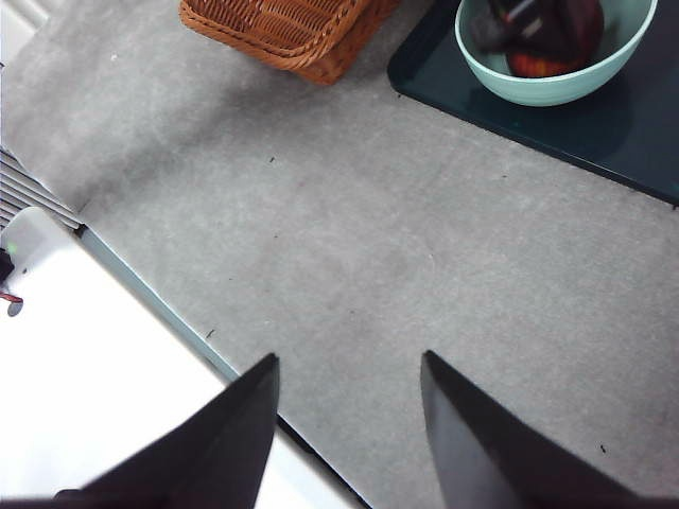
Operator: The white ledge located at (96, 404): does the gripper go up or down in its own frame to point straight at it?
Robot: Move the gripper down.
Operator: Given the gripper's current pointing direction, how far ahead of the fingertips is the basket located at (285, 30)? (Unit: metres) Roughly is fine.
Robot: 0.41 m from the fingertips.
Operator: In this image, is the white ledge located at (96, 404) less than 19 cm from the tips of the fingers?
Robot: No
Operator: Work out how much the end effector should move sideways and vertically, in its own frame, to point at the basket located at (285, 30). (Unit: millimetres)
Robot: Go 60 mm left and 105 mm up.
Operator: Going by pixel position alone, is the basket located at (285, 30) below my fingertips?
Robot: No.
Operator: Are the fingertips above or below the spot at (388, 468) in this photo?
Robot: The fingertips appear above the spot at (388, 468) in the photo.
